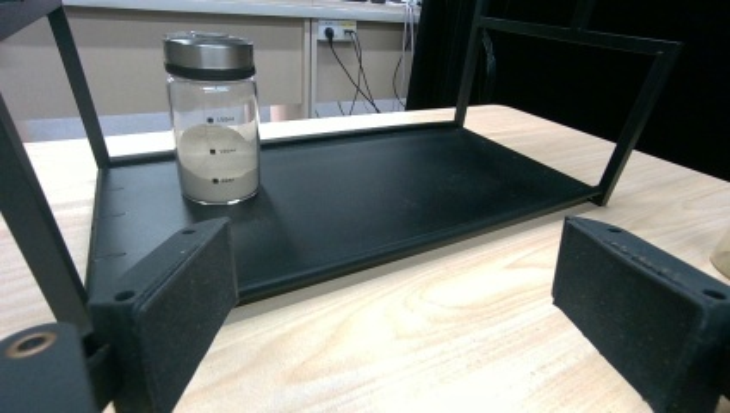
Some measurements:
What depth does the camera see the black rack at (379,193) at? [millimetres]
around 307 millimetres
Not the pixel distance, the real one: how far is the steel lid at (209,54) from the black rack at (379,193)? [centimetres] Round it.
around 16 centimetres
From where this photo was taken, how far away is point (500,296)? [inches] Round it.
around 9 inches
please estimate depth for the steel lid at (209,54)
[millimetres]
around 217 millimetres
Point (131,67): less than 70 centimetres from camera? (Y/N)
N
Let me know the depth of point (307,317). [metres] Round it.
around 0.20 metres
